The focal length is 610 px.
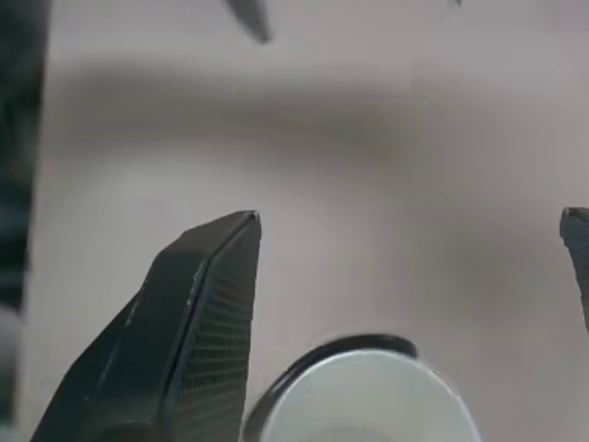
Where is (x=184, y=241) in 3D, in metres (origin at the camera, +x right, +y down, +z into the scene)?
(-0.015, 0.003, 0.086)

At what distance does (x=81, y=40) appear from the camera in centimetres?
44.7

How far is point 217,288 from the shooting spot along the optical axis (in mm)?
77

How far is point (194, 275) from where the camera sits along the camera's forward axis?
76 mm

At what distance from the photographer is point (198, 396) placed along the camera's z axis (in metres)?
0.070

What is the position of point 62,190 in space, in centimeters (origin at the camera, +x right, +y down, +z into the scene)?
(-14.2, -1.9, 38.9)

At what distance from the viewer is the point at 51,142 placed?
0.407m

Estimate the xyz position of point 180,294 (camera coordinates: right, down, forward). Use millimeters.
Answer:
(-13, 8, 74)

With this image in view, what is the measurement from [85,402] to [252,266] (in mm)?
36

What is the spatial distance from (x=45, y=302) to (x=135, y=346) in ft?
1.027

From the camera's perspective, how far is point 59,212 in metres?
0.383

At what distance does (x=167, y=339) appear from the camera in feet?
0.223

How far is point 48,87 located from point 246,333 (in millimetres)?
389

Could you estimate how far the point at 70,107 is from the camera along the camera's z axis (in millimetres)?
420

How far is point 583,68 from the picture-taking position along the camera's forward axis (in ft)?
1.512
